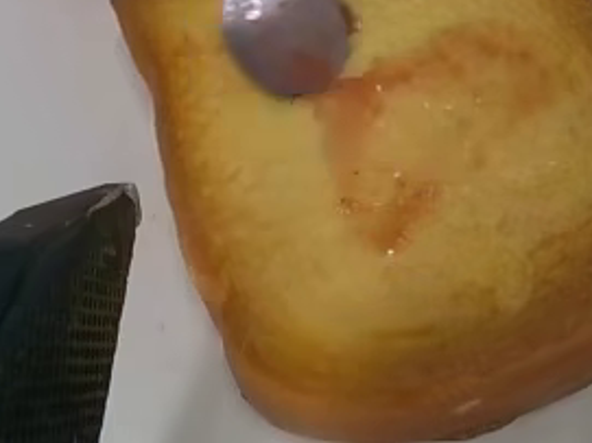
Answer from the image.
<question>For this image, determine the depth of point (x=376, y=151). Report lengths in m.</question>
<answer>Close to 0.175 metres.</answer>
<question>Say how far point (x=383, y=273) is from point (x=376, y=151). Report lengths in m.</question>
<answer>0.029 metres</answer>
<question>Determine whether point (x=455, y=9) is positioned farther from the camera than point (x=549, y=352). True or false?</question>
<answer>True.</answer>
